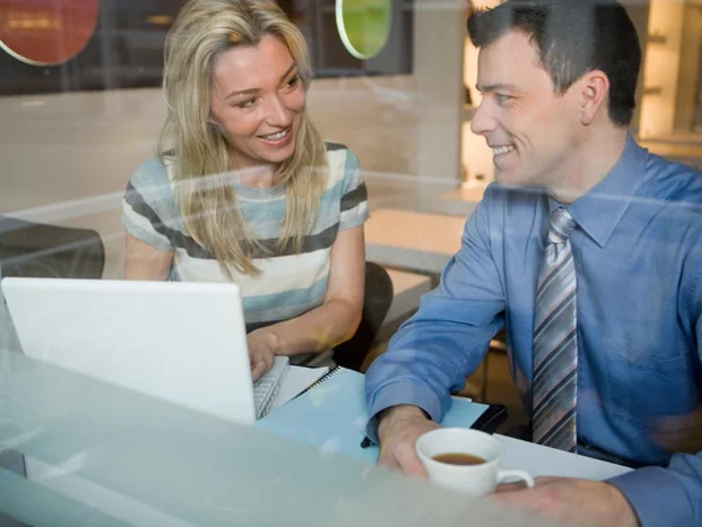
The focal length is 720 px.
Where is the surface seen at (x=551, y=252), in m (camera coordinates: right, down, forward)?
(0.29, -0.02, 1.04)

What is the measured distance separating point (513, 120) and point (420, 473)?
55cm

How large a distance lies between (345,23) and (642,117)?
2.52 feet

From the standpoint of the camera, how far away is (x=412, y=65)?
3143 mm

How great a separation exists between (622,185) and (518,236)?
17 centimetres

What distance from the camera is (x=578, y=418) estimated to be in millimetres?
1060

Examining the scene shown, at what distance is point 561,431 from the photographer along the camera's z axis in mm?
1069

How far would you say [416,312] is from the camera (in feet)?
3.63

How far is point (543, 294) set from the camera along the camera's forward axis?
41.7 inches

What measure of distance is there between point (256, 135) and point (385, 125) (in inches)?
72.8

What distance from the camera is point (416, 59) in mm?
3093

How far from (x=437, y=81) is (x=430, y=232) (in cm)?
108

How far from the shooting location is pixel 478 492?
0.61m

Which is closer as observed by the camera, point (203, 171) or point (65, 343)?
point (65, 343)

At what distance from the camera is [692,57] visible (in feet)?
2.97

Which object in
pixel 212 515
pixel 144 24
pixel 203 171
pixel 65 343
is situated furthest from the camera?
pixel 144 24

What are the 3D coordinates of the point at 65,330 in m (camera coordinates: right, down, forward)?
(-0.34, 0.08, 0.85)

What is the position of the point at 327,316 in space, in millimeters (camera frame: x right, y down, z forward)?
(-49, 109, 1482)

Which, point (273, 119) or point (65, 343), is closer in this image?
point (65, 343)

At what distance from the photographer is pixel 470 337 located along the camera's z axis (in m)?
1.11

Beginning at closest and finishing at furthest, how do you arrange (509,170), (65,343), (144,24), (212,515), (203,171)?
(212,515) → (65,343) → (509,170) → (203,171) → (144,24)

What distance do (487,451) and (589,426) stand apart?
0.48 meters

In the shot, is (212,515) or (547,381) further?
(547,381)
